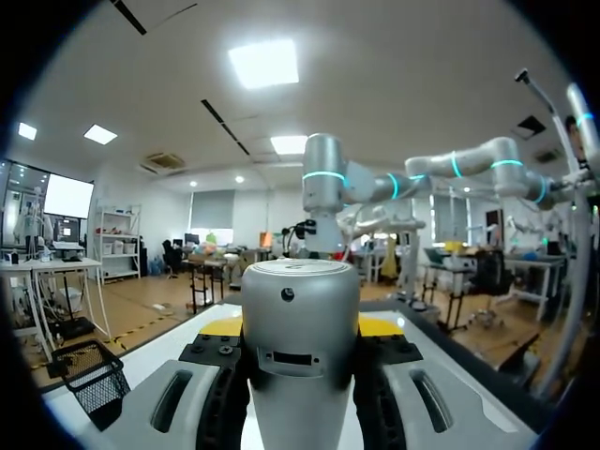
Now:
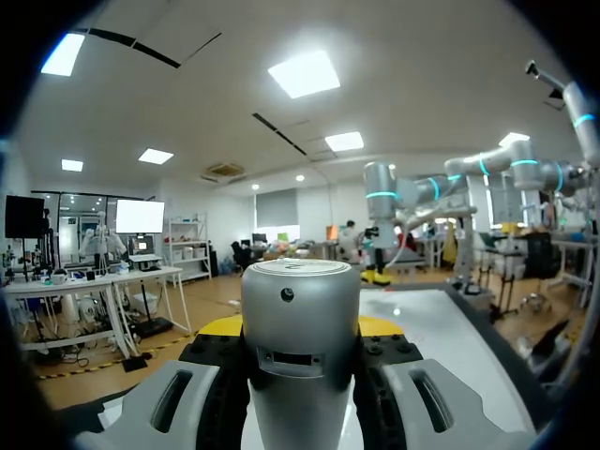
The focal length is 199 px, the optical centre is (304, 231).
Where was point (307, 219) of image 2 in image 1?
[242, 224]
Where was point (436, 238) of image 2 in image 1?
[374, 253]
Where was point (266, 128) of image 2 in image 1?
[213, 119]
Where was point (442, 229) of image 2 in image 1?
[382, 244]
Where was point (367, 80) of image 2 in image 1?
[329, 80]
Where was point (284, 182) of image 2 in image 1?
[223, 182]
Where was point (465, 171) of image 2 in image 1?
[431, 170]
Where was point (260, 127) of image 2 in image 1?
[206, 116]
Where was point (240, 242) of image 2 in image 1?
[172, 241]
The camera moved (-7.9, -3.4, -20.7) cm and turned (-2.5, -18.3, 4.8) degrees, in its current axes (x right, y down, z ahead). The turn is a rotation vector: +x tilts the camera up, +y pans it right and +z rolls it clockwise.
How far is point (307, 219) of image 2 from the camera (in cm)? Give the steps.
Same point in image 1: (242, 224)
Lens distortion: small
Corrected for the turn = (242, 224) rotated by (2.5, 18.3, -4.8) degrees = (307, 218)
Disparity in y = 218 - 219 = -1 px, too small to triangulate
Depth ≈ 567.3 cm
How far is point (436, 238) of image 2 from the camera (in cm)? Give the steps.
Same point in image 1: (374, 253)
Lens distortion: too large to triangulate
Depth ≈ 414.6 cm
